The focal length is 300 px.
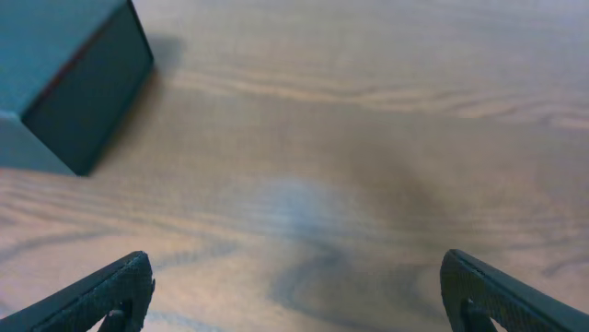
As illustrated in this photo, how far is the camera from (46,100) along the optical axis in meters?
0.229

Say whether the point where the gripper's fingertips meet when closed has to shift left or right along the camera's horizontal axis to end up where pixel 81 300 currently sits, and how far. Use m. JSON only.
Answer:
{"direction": "left", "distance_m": 0.046}

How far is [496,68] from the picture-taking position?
1.318ft

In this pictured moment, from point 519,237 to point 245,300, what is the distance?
0.248m

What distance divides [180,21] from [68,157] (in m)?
0.268

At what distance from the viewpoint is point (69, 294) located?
65 mm

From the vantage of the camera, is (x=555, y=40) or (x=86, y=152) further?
(x=555, y=40)

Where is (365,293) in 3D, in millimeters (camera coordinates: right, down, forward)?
(59, 102, 235)

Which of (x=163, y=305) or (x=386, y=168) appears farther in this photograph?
(x=386, y=168)

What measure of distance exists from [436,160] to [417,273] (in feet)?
0.406

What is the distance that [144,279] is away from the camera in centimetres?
9.2

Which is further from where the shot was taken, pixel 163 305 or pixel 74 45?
pixel 74 45

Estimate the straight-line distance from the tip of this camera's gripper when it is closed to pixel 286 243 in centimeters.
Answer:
16.5

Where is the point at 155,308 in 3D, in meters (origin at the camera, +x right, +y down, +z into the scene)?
(-0.103, 0.108, 0.223)

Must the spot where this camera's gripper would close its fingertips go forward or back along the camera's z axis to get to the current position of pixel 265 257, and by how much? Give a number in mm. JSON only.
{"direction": "forward", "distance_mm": 153}

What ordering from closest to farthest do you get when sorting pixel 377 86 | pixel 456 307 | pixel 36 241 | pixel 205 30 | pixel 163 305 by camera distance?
pixel 456 307, pixel 163 305, pixel 36 241, pixel 377 86, pixel 205 30

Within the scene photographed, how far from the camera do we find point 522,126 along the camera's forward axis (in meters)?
0.343

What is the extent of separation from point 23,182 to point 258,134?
0.225 metres

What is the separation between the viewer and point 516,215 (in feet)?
0.917

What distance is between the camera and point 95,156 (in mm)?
293

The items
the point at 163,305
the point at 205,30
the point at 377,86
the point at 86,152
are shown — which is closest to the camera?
the point at 163,305

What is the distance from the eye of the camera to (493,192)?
11.50 inches

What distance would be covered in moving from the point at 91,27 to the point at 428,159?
0.350 metres

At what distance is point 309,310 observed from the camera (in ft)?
0.745

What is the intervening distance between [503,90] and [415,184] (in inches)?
8.07

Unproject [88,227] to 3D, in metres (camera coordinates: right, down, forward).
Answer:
(-0.175, 0.054, 0.256)

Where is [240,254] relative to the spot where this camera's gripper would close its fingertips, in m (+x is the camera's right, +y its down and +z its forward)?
(-0.043, 0.040, 0.155)
